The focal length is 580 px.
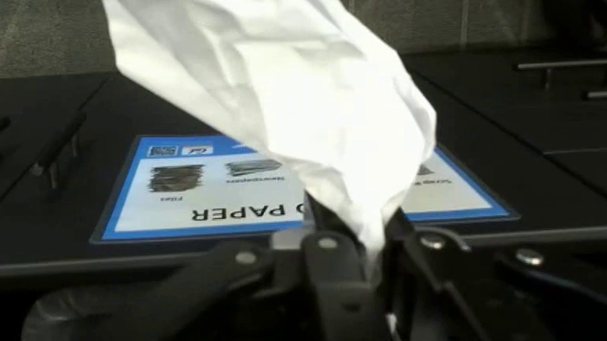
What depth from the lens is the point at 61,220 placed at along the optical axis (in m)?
0.416

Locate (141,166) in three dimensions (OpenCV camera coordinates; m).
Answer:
(-0.145, -0.003, 0.511)

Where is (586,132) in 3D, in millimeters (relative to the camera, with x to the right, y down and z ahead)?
(264, -37, 578)

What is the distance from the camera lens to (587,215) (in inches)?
16.55

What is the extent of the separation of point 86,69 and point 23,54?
0.110 m

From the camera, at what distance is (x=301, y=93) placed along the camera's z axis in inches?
5.52

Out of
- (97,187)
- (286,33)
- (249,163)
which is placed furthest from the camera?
(249,163)

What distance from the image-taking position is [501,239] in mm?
392

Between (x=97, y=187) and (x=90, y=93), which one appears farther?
(x=90, y=93)

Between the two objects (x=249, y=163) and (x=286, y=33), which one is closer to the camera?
(x=286, y=33)

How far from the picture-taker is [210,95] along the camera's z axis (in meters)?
0.142

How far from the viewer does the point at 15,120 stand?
2.167 feet

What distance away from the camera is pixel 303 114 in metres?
0.141

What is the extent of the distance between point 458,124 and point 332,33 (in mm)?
495

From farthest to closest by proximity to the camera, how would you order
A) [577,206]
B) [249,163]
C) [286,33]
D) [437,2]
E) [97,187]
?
[437,2], [249,163], [97,187], [577,206], [286,33]

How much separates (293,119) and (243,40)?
0.073ft

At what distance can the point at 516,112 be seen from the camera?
644 mm

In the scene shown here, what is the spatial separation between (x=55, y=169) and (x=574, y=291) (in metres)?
0.444

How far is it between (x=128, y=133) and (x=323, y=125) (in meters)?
0.500

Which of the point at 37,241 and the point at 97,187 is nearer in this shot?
the point at 37,241

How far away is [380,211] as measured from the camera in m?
0.138

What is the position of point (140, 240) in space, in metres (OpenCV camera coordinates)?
(-0.110, 0.047, 0.386)

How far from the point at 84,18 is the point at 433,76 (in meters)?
0.580
